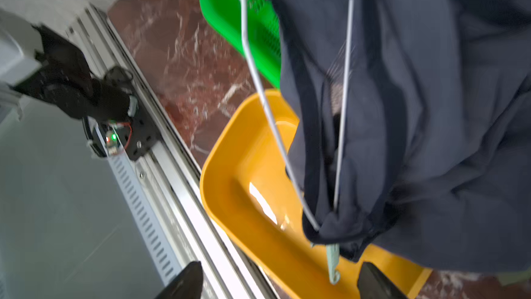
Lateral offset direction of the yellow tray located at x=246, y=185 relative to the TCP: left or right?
Pretty sure it's left.
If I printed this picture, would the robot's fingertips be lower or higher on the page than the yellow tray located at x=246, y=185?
In the picture, the robot's fingertips appear lower than the yellow tray located at x=246, y=185.
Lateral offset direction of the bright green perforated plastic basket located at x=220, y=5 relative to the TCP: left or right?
Pretty sure it's left.
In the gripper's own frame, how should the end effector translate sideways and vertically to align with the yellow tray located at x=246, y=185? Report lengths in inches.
The sideways and vertical offset from the gripper's axis to the yellow tray located at x=246, y=185 is 2.0in to the left and 3.3in down.
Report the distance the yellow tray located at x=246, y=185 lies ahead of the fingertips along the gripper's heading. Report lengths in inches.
It's 7.4in.
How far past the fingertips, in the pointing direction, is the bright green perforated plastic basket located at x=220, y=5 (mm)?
The bright green perforated plastic basket located at x=220, y=5: 257mm.
